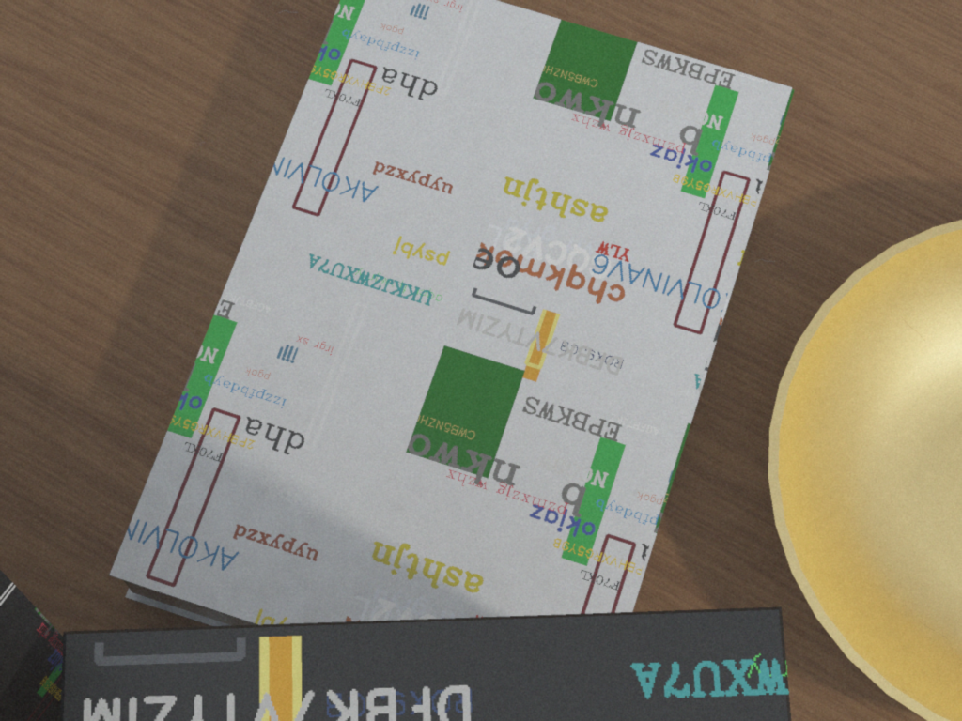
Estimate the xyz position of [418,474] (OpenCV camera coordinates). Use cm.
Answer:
(-1.9, 3.5, 61.2)

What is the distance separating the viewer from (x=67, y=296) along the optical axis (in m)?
0.66

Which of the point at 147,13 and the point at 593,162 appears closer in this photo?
the point at 593,162

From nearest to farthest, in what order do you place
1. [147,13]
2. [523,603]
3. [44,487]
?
[523,603], [44,487], [147,13]

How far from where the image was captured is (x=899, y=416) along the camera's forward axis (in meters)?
0.65

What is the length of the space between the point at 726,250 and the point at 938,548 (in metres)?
0.12

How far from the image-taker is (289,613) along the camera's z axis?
59.7 centimetres

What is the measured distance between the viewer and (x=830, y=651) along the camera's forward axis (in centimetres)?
62.6

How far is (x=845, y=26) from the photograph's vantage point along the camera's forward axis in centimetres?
69.8

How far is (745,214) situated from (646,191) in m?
0.03

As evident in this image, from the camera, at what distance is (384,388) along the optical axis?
0.62 metres

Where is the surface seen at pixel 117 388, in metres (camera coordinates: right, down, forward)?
(-0.118, 0.009, 0.653)

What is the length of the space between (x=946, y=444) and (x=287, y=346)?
0.696ft

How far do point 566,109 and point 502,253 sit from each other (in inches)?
2.17

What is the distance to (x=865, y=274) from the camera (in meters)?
0.62

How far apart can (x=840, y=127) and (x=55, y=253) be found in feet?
0.88

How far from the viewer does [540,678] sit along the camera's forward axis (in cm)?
42.0

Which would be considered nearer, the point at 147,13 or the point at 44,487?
the point at 44,487

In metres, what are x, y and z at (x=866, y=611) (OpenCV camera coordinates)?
(0.118, 0.077, 0.614)

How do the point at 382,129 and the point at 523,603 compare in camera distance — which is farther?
the point at 382,129

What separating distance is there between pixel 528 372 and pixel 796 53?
0.16 meters

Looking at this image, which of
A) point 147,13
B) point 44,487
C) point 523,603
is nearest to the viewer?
point 523,603

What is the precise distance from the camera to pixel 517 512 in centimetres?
60.8
